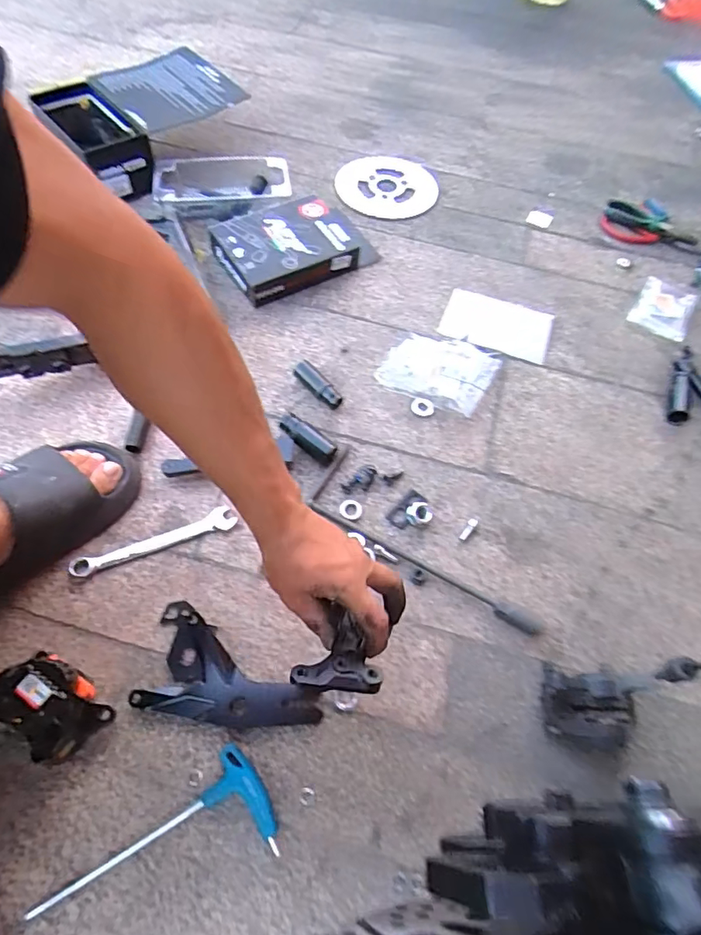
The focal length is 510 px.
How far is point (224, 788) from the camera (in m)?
0.41
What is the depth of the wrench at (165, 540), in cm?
55.7
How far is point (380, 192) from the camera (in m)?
0.91
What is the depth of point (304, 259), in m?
0.74
